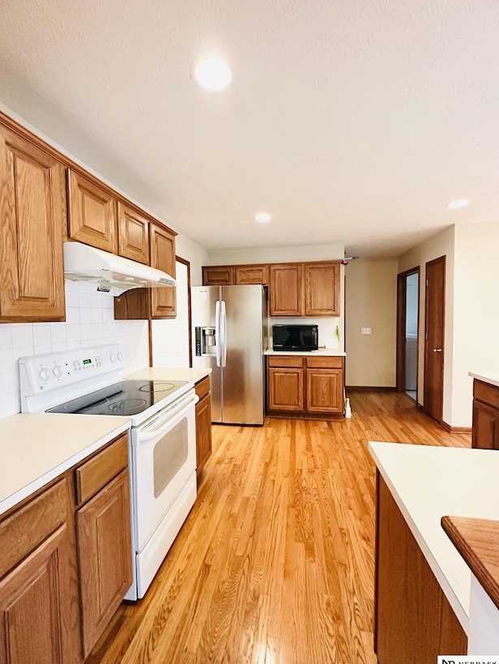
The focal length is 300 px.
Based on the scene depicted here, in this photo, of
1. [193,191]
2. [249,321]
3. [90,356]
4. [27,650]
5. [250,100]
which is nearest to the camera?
[27,650]

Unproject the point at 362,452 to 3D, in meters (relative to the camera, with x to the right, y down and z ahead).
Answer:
(1.13, 1.21, 3.04)

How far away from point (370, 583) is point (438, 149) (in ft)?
8.01

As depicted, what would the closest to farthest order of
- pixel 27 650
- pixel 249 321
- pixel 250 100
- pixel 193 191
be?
pixel 27 650, pixel 250 100, pixel 193 191, pixel 249 321

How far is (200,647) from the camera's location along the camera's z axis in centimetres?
127

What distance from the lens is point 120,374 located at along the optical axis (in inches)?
89.1

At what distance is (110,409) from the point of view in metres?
1.57

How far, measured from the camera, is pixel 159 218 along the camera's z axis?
9.68 ft

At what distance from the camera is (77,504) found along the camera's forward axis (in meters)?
1.08

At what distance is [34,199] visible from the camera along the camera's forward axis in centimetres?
123

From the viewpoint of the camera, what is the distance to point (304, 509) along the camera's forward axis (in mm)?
2166

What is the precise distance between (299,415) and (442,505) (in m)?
3.35

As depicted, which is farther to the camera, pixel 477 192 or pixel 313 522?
pixel 477 192

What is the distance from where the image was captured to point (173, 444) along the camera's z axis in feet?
5.96

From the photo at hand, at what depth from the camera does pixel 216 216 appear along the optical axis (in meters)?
2.94

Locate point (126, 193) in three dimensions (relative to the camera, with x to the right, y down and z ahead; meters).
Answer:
(-1.00, -1.13, 2.38)

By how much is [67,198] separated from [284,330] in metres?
3.12

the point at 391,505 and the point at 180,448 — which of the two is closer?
the point at 391,505

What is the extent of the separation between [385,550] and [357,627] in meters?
0.61

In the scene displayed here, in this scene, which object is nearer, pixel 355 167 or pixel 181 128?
pixel 181 128

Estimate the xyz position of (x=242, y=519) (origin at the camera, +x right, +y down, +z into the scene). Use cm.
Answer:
(-5, 128, 206)

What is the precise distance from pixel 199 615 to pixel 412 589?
3.52 ft

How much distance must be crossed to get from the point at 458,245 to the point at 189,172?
304cm
